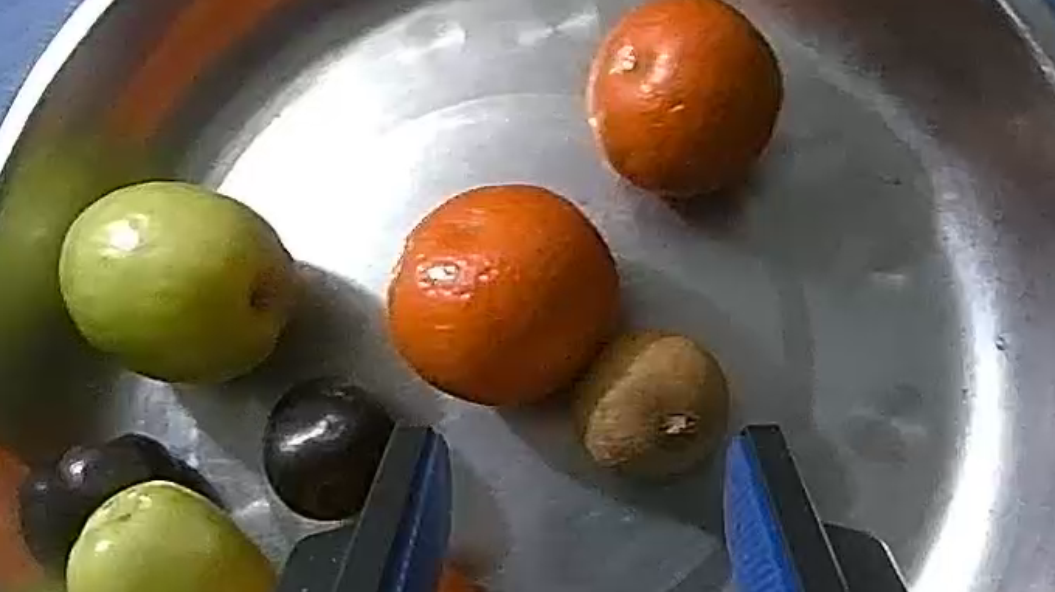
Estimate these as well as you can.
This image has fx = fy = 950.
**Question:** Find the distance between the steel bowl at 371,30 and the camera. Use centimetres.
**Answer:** 20.6 centimetres

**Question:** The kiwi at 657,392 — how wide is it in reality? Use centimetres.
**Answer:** 2.6 centimetres

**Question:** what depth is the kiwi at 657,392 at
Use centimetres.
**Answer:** 15.3 centimetres

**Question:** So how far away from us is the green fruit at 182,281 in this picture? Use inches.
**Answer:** 6.2 inches

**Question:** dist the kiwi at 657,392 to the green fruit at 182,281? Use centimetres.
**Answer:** 8.5 centimetres

